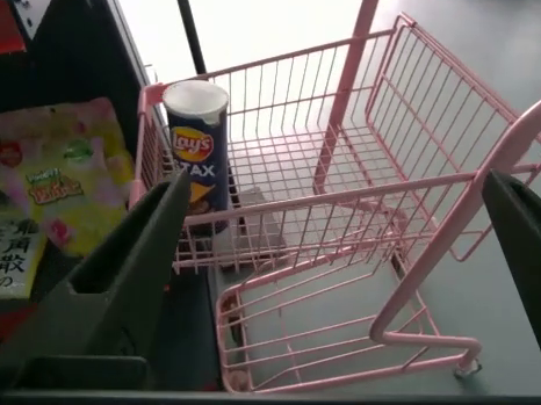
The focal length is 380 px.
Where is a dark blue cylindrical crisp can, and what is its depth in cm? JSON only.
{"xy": [194, 99], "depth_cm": 40.2}
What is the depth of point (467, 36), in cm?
240.9
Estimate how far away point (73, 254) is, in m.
0.631
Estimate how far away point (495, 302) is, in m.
1.137
